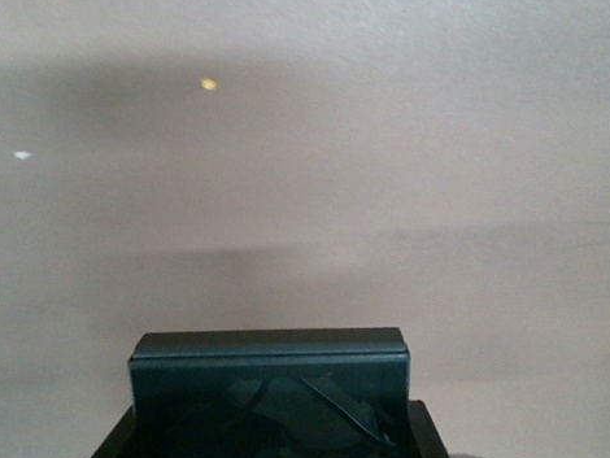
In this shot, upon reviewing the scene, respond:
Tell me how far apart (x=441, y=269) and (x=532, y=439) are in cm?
12.4

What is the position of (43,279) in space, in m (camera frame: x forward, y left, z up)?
(0.229, 0.119, -0.023)

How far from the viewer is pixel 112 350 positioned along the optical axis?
0.798 feet

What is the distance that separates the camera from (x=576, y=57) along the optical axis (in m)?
0.209

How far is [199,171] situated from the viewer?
216mm

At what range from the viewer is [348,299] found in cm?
24.2

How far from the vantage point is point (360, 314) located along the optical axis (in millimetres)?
245

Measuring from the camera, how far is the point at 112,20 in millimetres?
194

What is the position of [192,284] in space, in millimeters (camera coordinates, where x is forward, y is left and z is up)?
(234, 52, -26)

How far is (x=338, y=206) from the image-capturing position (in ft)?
0.740

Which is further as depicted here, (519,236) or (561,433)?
(561,433)

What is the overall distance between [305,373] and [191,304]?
126 millimetres

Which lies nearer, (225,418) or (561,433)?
(225,418)

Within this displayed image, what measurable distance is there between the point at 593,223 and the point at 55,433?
0.947 feet

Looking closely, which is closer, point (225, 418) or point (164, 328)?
point (225, 418)

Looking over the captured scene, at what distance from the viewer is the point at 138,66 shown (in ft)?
0.657

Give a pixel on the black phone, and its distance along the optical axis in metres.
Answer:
(270,430), 0.128 metres

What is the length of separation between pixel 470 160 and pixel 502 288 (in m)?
0.069
